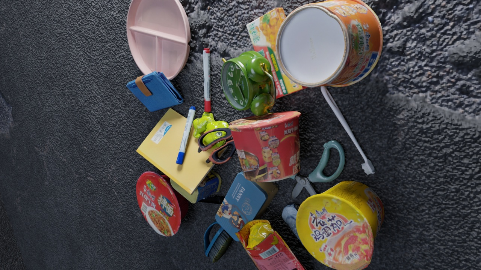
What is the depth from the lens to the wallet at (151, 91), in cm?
88.3
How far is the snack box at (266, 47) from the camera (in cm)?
65.8
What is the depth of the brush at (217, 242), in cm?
88.7
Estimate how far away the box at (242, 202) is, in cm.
78.6
